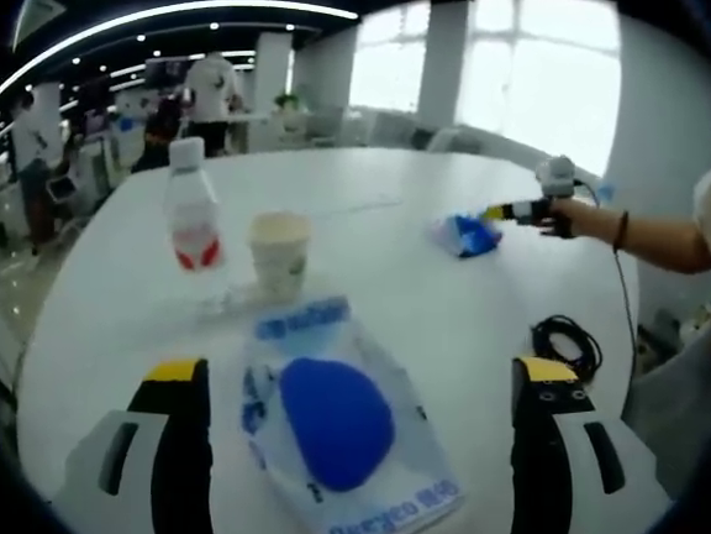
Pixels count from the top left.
Question: Find the distance between point (368, 221) and the camera. Use centimeters. Tell me briefly.
Answer: Approximately 46.3 cm.

Question: What is the true 3D distance from point (510, 245) to point (491, 366) (centimeters)? Tell me briefly.
Answer: It's about 31.8 cm.

Question: In three-dimensional space, how far apart are point (316, 413) and point (368, 221) (centimeters)? Tell me briefly.
Answer: Straight line: 35.2 cm.

Question: please estimate depth for point (316, 413)
Use centimeters. Tell me briefly.
Answer: Approximately 16.9 cm.

